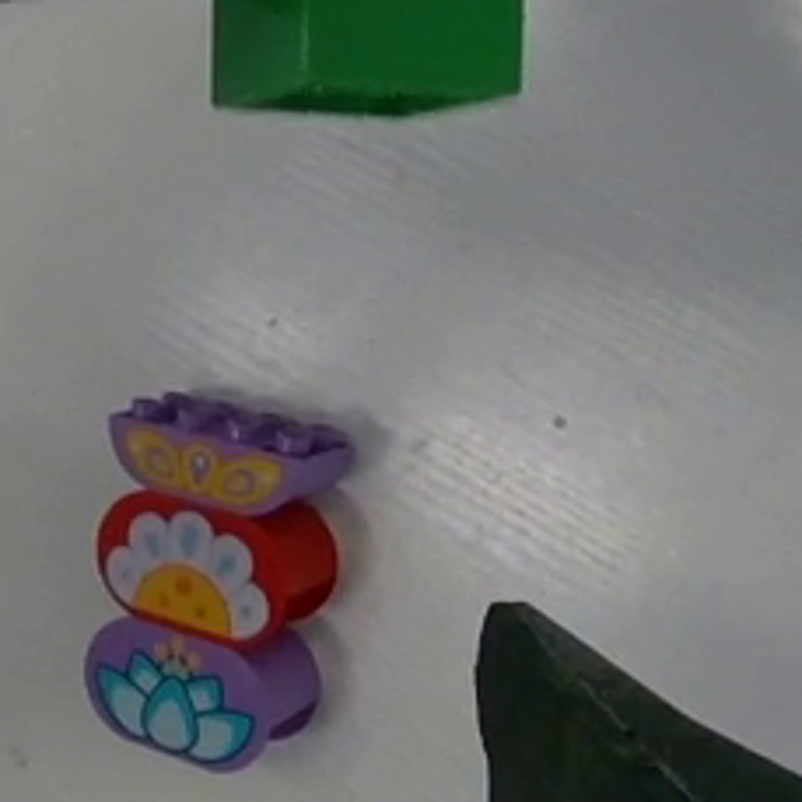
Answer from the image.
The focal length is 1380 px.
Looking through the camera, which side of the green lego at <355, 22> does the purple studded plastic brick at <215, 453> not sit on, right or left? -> right
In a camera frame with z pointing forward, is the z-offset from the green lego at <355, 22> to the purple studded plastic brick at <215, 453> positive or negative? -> positive
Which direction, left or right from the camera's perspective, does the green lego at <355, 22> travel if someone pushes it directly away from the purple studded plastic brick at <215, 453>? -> right
